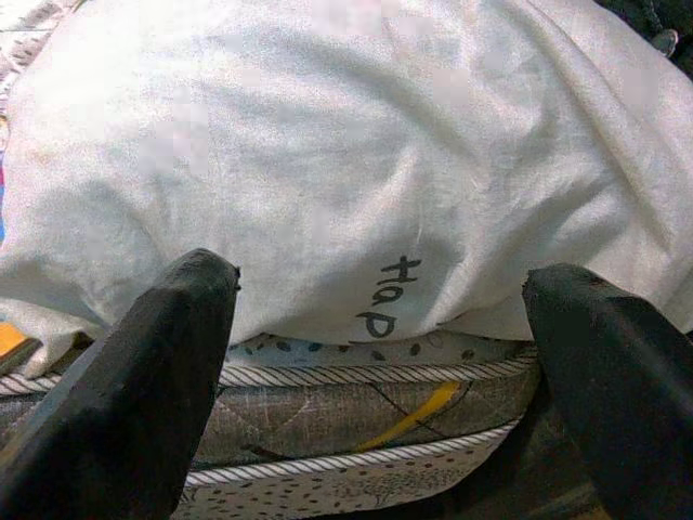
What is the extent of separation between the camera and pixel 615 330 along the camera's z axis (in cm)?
7.1

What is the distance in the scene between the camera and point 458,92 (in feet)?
0.559

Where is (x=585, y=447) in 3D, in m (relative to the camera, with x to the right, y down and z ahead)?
(0.043, 0.035, 0.080)

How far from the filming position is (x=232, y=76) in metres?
0.178

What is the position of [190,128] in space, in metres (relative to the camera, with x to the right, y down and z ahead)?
(-0.063, -0.051, 0.177)

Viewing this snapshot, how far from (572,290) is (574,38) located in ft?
0.464

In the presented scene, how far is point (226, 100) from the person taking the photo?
0.580 feet

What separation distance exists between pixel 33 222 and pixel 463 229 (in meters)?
0.181

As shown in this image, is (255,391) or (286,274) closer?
(286,274)

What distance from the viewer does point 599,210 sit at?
0.170 metres

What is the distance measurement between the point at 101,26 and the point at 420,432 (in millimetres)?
278

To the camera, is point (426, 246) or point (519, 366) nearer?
point (426, 246)

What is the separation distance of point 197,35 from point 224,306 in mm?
145

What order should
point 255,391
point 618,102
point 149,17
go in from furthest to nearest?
point 255,391 → point 149,17 → point 618,102

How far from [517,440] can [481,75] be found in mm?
262

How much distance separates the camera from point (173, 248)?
0.614ft

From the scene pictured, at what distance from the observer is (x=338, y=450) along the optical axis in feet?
0.870

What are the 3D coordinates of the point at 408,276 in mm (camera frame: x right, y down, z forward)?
(27, 9, 195)

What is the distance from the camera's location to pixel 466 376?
25.7 cm

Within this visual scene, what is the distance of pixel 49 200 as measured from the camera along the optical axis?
185 millimetres

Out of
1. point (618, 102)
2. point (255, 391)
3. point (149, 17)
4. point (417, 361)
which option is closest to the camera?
point (618, 102)

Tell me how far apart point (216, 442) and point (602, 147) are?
232mm

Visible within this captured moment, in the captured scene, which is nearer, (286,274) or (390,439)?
(286,274)
